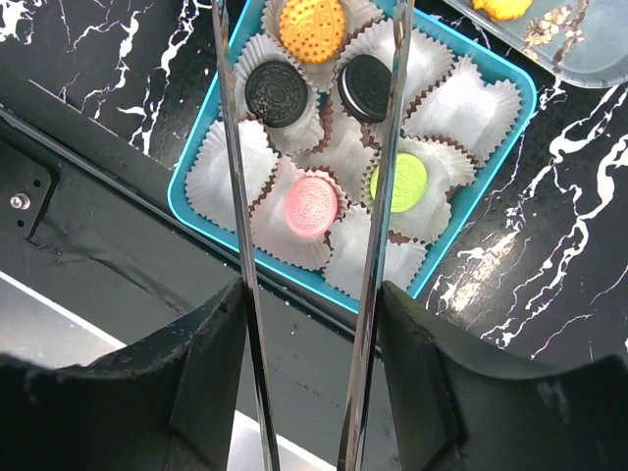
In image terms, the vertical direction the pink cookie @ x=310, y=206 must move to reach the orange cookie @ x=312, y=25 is up.
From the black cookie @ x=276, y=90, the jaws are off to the right as seen in the photo.
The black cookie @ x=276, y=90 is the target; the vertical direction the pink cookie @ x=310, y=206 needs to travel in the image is up.
